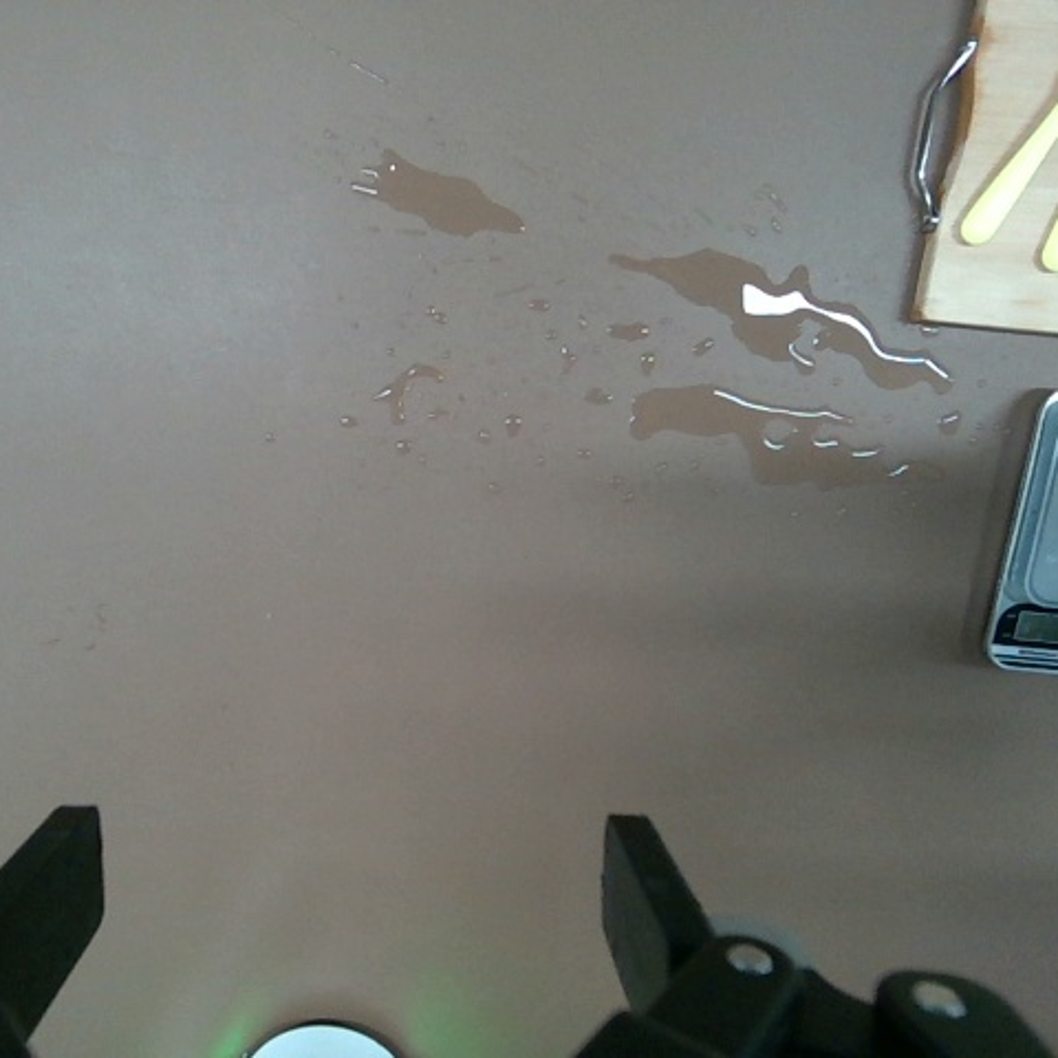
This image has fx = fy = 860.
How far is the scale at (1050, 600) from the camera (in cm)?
62.0
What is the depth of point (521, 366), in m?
0.600
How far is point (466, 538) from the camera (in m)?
0.627
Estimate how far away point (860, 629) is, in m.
0.634
